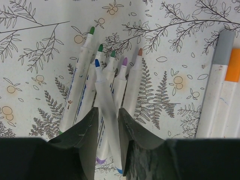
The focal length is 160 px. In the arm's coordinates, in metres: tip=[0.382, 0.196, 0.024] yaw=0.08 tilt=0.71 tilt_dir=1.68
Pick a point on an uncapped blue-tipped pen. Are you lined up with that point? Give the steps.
Uncapped blue-tipped pen: pixel (103, 88)
Where the gripper would land if it went straight down: (108, 111)
Error right in the picture ≈ -0.004 m
Error up in the picture ≈ 0.023 m
Picture right, in the arm's axes = (cos(yaw), sin(yaw)) = (cos(0.08), sin(0.08)) = (0.997, 0.080)
Picture up, in the arm's axes = (-sin(yaw), cos(yaw)) = (-0.080, 0.997)
Move = error right × picture right + error up × picture up = -0.004 × (0.997, 0.080) + 0.023 × (-0.080, 0.997) = (-0.006, 0.023) m
New position = tip + move = (0.382, 0.196) + (-0.006, 0.023) = (0.376, 0.219) m
Distance to move = √((-0.006)² + 0.023²) = 0.024 m
Lined up (within 0.02 m)? 0.024 ≥ 0.02, so no
